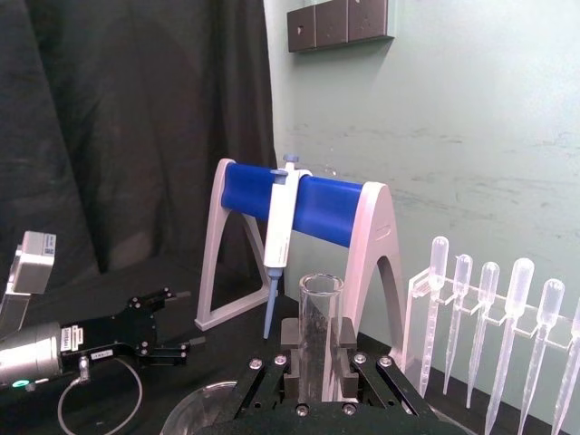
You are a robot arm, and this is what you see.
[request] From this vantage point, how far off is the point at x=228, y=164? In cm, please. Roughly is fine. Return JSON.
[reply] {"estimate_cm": 55}
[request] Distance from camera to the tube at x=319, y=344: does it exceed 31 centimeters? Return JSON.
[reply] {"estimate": false}
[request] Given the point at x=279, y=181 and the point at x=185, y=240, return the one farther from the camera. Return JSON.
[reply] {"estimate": "point at x=185, y=240"}
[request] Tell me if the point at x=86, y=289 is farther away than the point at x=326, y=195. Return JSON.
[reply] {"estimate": true}
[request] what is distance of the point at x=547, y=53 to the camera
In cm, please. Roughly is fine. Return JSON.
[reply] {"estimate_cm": 55}
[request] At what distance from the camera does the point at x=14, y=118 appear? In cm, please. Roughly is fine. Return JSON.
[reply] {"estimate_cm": 63}
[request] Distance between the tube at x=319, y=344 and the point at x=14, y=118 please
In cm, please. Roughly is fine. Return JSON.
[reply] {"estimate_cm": 73}
